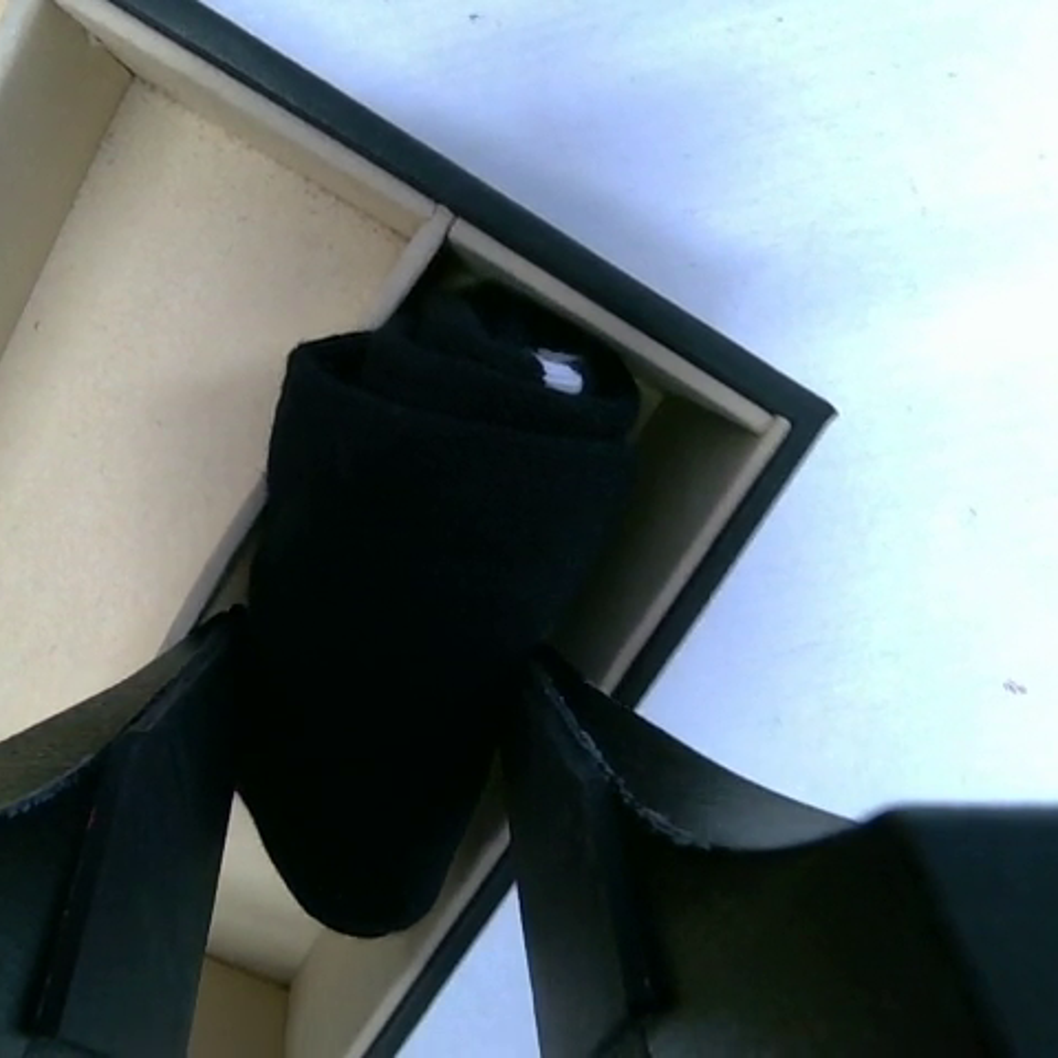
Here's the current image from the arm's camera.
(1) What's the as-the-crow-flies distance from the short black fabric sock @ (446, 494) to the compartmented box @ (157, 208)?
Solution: 85 millimeters
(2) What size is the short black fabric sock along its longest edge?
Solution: 95 millimeters
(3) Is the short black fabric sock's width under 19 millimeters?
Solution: No
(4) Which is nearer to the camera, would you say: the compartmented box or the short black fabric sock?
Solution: The short black fabric sock
